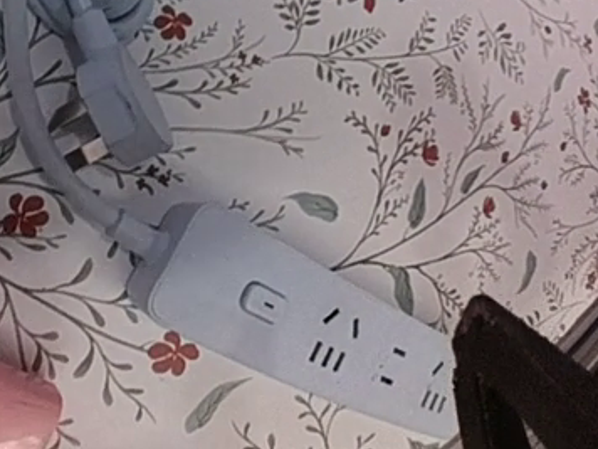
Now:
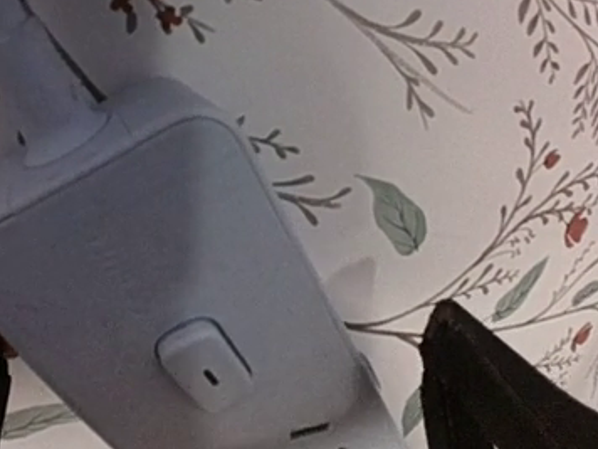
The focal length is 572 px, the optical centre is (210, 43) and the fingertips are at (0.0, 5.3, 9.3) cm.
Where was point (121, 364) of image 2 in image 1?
[231, 318]
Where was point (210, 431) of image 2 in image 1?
[283, 333]
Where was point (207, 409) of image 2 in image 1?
[275, 322]
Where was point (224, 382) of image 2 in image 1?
[276, 305]
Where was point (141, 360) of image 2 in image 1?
[237, 312]
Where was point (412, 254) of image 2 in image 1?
[336, 219]
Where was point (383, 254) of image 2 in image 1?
[321, 227]
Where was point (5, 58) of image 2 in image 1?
[115, 232]
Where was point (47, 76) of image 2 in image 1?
[140, 228]
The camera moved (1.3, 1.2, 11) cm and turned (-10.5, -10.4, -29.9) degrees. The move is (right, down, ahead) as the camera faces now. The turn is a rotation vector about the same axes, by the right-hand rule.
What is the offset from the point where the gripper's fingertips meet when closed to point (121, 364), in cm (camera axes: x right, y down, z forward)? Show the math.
Match in image 1: (231, 318)
Lens distortion: large, but it mostly cancels out here
Corrected for the turn = (231, 318) rotated by (10.5, 10.4, 29.9) degrees = (221, 204)
Parallax in y = 204 − 364 = -160 px
Pixels from centre = 204 − 43 = 161 px
Depth = (focal length × move down − pixels from centre × move ahead) ÷ parallax = (572 × 1.2 − 161 × 11) ÷ (-160) = (686.4 − 1771) ÷ (-160) = -1084.6 ÷ (-160) = 6.8 cm
Right of the camera ≈ -1.2 cm
Down from the camera ≈ 4.3 cm
From the fingertips = (right, down, depth) − fingertips = (-1.2, 4.3, 6.8) − (0.0, 5.3, 9.3) = (-1.2, -1.0, -2.5) cm
Would closing now pinch that exact spot? no
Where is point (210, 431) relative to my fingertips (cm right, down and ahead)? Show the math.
Match in image 1: (283, 333)
Lens distortion: large, but it mostly cancels out here
Corrected for the turn = (283, 333) rotated by (10.5, 10.4, 29.9) degrees = (256, 242)
Parallax in y = 242 − 431 = -189 px
Pixels from centre = 242 − 43 = 199 px
Depth = (focal length × move down − pixels from centre × move ahead) ÷ parallax = (572 × 1.2 − 199 × 11) ÷ (-189) = (686.4 − 2189) ÷ (-189) = -1502.6 ÷ (-189) = 8.0 cm
Right of the camera ≈ 0.0 cm
Down from the camera ≈ 6.4 cm
From the fingertips = (right, down, depth) − fingertips = (0.0, 6.4, 8.0) − (0.0, 5.3, 9.3) = (0.0, 1.1, -1.3) cm
Would closing now pinch that exact spot? yes
